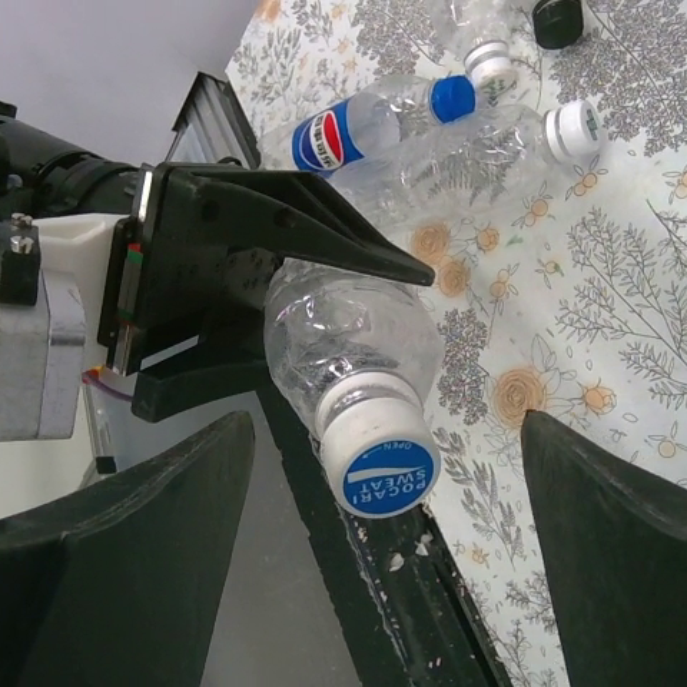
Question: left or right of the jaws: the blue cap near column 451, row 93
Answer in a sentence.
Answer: Measured against the claw, the blue cap near column 451, row 93 lies right.

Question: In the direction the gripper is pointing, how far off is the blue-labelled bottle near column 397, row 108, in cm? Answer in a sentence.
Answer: The fingertips would draw even with the blue-labelled bottle near column 397, row 108 after a forward move of 32.5 centimetres.

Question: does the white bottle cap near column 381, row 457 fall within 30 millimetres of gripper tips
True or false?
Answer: true

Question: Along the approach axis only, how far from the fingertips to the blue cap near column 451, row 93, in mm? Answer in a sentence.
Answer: In the gripper's forward direction, the gap from the tips to the blue cap near column 451, row 93 measures 303 millimetres.

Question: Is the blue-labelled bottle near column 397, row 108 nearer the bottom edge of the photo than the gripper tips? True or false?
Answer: False.

